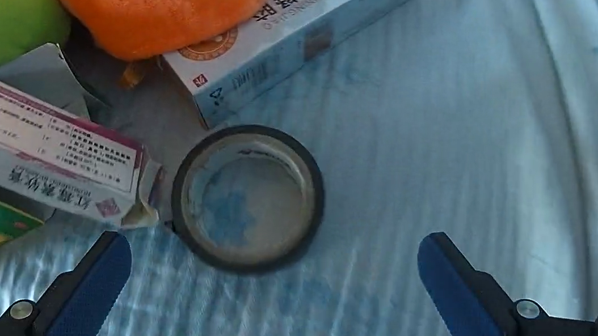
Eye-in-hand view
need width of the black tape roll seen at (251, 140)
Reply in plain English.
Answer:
A grasp on the black tape roll seen at (251, 140) requires a jaw opening of about 5.5 cm.
